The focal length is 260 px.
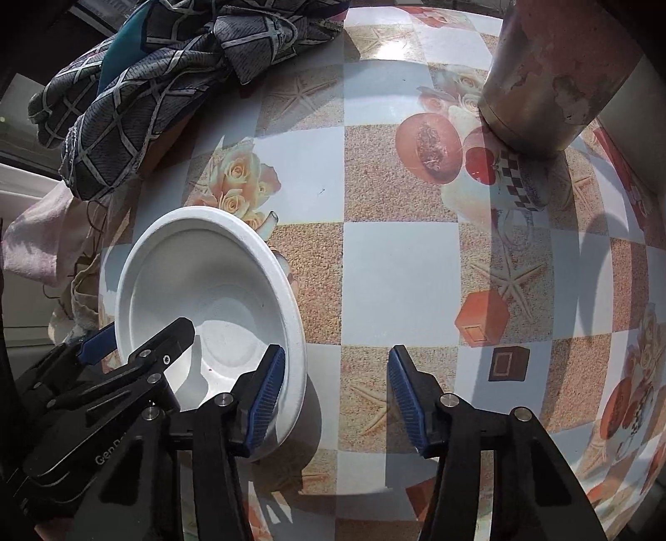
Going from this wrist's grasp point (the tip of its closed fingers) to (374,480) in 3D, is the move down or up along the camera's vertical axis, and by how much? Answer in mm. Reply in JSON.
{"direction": "down", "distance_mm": 86}

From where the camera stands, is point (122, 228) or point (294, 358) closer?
point (294, 358)

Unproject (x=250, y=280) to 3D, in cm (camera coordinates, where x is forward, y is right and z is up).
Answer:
(13.5, -4.6, 0.1)

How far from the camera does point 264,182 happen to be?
144 mm

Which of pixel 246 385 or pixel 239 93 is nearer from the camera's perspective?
pixel 246 385

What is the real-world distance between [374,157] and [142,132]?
162 mm

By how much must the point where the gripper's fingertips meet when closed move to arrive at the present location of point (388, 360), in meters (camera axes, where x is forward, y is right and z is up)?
(-0.002, 0.027, -0.004)

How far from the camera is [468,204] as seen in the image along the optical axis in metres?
0.121

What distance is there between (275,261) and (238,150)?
0.356ft

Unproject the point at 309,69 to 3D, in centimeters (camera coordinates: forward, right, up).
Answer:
(14.4, -1.9, 16.2)

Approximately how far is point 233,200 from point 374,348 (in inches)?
4.80

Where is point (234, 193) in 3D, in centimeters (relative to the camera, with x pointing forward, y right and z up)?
(14.7, -6.3, 5.6)

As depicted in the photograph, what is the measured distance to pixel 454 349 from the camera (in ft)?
0.394

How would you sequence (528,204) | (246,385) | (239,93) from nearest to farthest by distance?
(246,385) < (528,204) < (239,93)

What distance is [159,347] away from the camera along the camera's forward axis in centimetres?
9.9

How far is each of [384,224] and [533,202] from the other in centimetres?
9.5

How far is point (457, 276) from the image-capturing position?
0.122m

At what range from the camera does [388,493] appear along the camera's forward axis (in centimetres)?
12.1

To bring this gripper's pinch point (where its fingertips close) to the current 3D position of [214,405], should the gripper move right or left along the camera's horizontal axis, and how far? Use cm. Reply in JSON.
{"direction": "left", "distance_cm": 4.0}

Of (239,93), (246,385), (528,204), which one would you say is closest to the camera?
(246,385)

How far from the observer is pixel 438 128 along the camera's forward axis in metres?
0.125

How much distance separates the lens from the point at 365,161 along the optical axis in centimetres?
13.2

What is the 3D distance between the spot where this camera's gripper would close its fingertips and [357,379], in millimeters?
19

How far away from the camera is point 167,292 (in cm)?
13.2

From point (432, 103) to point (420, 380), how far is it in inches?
6.26

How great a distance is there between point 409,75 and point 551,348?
19.8 centimetres

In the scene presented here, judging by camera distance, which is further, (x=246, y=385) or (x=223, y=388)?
(x=223, y=388)
